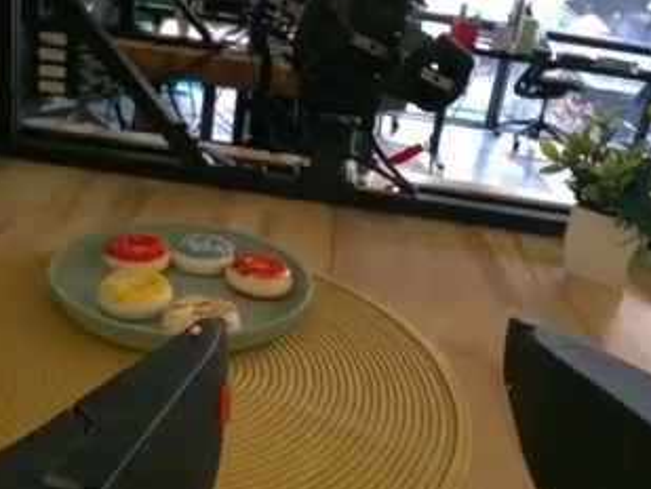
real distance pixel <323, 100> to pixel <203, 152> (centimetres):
14.3
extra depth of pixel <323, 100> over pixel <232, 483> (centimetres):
39.5
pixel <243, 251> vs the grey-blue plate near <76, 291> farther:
pixel <243, 251>
